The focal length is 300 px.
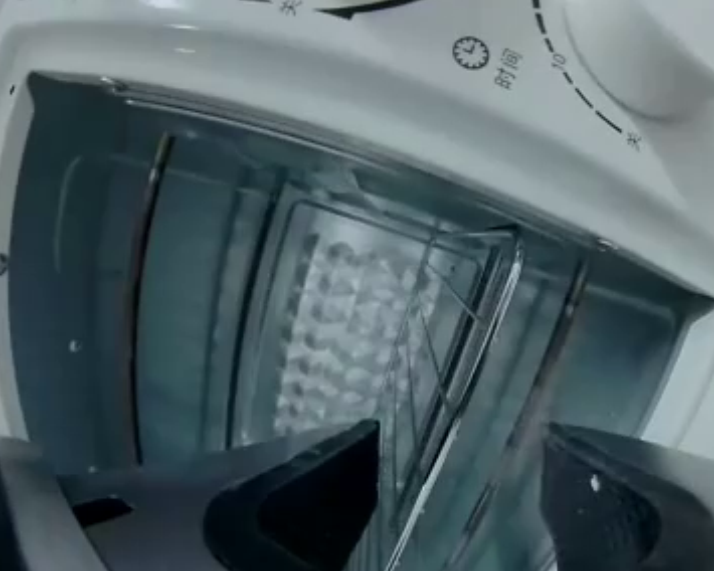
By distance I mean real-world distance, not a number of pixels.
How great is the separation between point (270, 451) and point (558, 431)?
7.7 cm

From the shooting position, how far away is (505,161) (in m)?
0.053

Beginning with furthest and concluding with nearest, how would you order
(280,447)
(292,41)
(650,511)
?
(280,447) → (292,41) → (650,511)

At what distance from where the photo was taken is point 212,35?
0.057 m

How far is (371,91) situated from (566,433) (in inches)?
3.82

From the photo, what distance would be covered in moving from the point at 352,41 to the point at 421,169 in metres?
0.030

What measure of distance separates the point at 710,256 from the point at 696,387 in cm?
4.2

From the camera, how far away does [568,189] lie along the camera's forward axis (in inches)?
2.02

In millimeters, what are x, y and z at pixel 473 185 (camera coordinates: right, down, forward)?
(28, -25, 69)

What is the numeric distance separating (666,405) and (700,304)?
0.035 meters

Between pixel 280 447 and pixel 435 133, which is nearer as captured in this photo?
pixel 435 133

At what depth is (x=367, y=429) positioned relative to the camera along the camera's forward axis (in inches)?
3.50

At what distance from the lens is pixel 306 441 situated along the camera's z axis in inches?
3.15

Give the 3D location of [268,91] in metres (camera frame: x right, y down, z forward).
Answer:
(-0.025, -0.048, 0.072)

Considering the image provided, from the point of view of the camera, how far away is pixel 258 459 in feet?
0.225

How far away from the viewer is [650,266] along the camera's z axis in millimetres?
52

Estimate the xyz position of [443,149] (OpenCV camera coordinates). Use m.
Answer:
(0.016, -0.027, 0.056)

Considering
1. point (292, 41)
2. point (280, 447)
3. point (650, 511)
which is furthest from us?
point (280, 447)

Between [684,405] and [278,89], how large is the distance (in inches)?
5.72

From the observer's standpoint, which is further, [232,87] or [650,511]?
[232,87]

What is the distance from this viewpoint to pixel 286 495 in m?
0.060

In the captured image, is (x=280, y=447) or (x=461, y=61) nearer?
(x=461, y=61)

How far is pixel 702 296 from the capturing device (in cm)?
5.1
